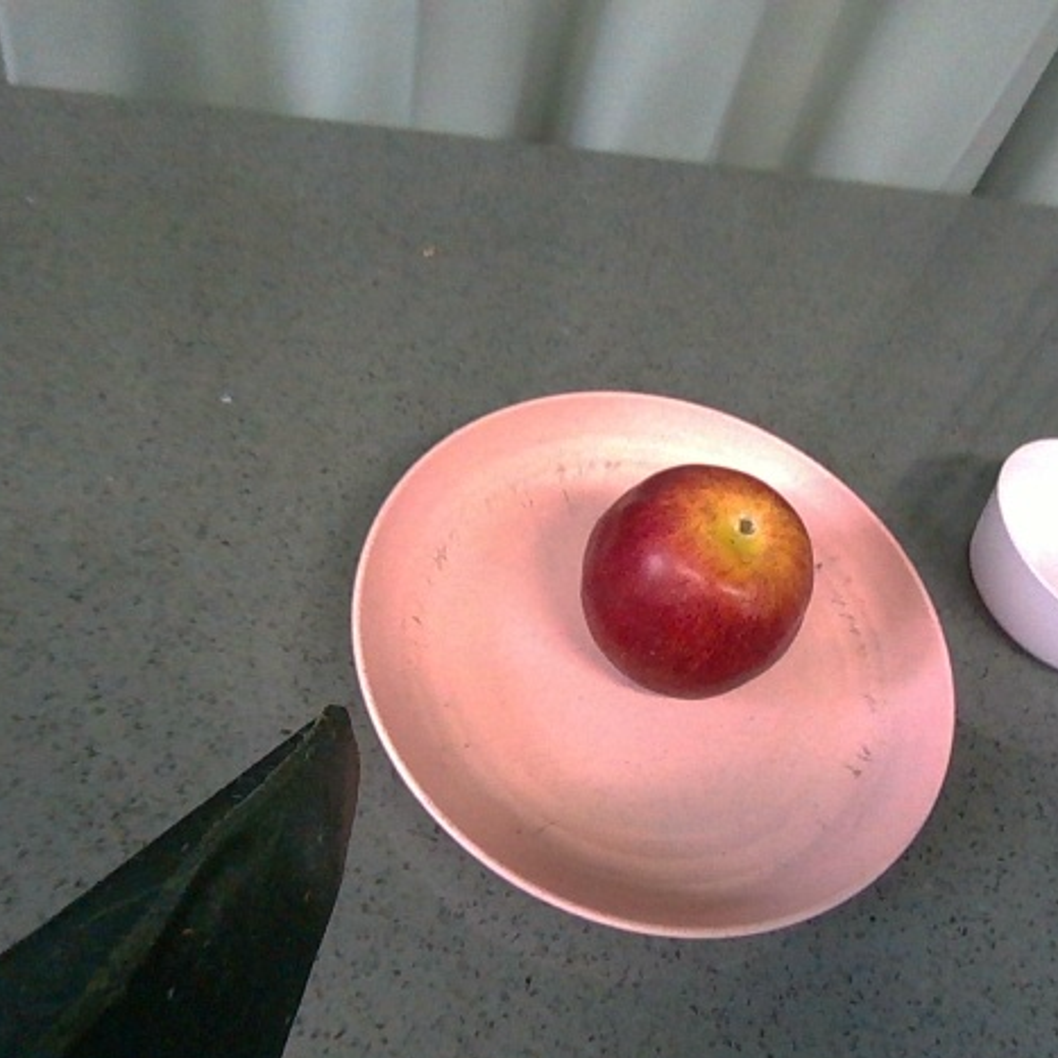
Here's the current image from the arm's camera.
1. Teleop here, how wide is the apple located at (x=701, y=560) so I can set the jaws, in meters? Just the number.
0.078
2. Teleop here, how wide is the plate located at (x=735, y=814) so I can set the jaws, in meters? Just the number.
0.216
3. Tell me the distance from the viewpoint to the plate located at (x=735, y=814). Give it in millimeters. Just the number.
313
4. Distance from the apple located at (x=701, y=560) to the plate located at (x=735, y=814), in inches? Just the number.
3.6
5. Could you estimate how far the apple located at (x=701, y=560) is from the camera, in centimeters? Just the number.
29.2
